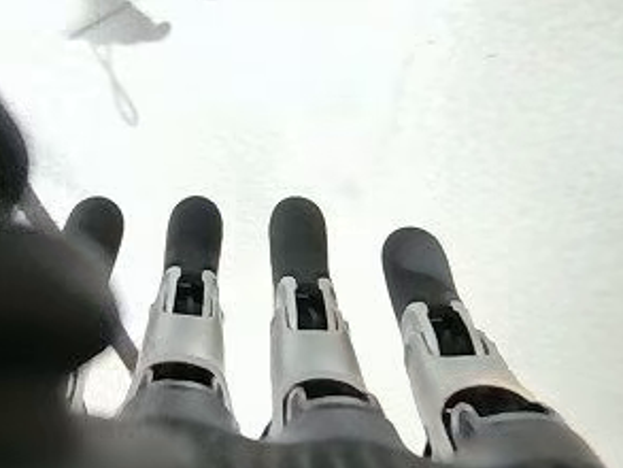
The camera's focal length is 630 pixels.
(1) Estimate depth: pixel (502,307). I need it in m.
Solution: It's 0.672 m away.
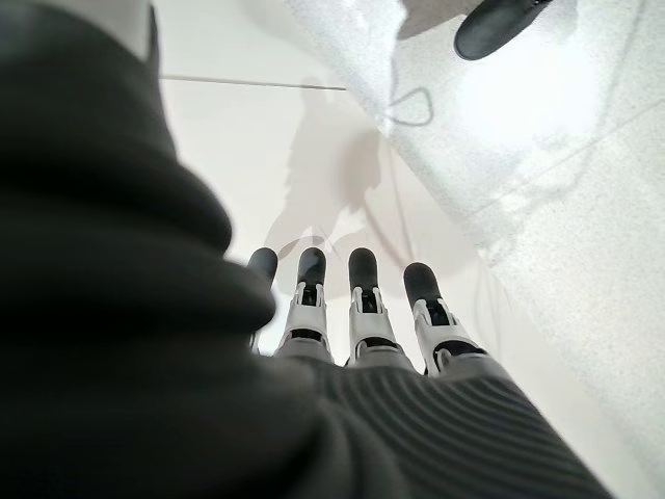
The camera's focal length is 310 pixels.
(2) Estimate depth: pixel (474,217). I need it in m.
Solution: It's 0.508 m away.
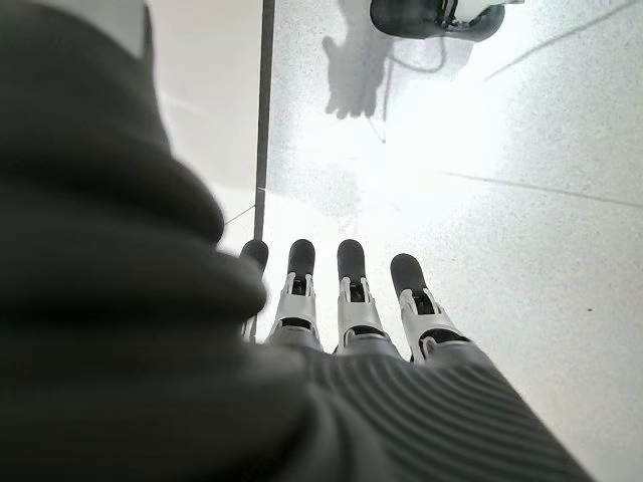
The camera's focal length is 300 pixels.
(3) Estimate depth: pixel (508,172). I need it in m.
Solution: It's 0.474 m away.
